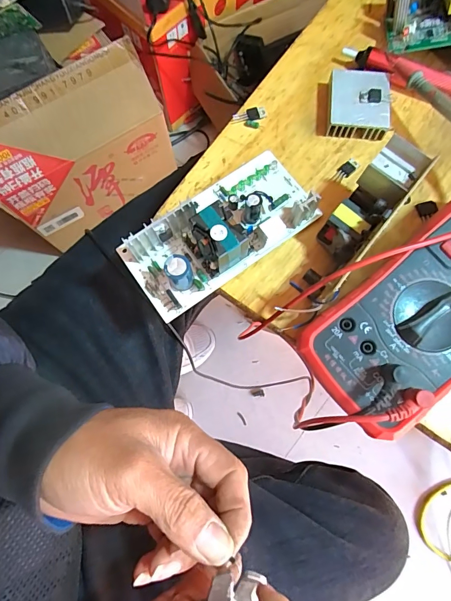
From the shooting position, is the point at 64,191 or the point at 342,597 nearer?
the point at 342,597

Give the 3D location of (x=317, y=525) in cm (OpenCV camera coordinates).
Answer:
(9.6, 23.5, 38.8)

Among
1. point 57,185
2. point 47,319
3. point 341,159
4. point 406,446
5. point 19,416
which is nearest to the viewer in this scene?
point 19,416

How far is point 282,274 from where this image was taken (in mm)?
284

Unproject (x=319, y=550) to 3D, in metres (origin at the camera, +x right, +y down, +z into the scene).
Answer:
(0.096, 0.255, 0.379)

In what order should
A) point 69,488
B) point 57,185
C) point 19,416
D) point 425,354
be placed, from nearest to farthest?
point 69,488 → point 19,416 → point 425,354 → point 57,185

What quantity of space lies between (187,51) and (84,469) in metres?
0.854

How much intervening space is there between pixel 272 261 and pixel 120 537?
28.2 cm

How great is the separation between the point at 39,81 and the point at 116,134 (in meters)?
0.127

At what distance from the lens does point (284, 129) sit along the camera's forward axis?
315 millimetres

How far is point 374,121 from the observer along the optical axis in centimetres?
29.9

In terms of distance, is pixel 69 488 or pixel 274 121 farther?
pixel 274 121

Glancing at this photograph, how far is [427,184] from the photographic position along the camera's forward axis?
0.302 meters

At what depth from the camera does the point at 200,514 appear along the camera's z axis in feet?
0.627

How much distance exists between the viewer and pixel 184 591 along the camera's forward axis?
245 mm

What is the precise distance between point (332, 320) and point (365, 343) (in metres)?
0.024

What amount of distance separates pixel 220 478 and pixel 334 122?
275 mm

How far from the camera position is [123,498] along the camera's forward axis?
18.4cm

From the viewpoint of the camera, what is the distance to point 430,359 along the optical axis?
0.229 metres

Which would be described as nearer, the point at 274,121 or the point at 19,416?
the point at 19,416

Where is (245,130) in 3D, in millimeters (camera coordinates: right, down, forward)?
(17, -144, 315)

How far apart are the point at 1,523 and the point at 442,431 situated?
0.306 m

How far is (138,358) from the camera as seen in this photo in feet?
1.205
